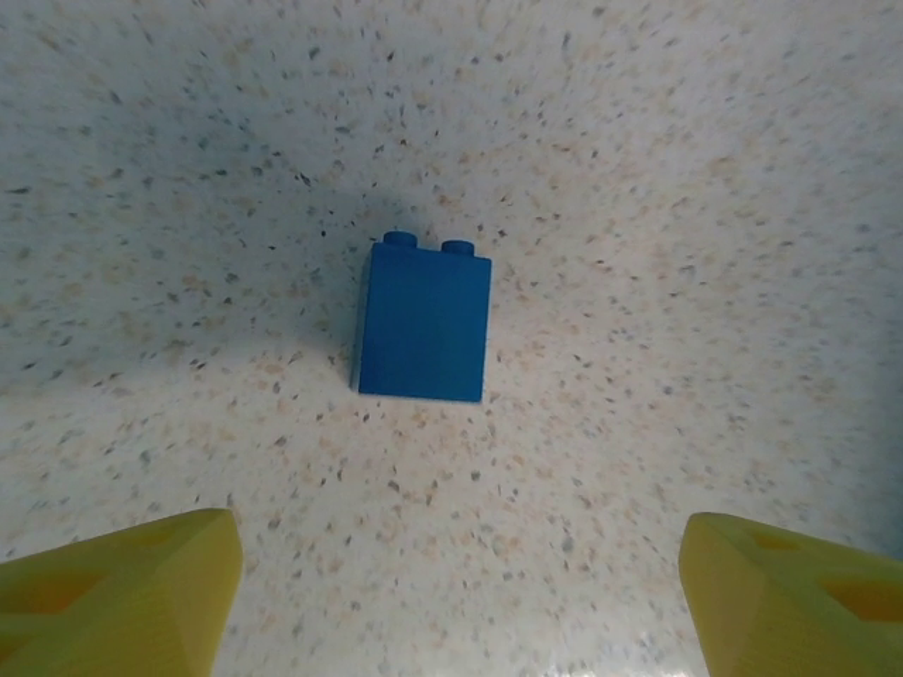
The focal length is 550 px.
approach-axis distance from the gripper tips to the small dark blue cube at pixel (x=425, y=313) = 5.9 cm
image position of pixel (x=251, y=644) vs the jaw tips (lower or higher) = lower
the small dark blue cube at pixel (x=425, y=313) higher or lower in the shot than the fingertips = higher
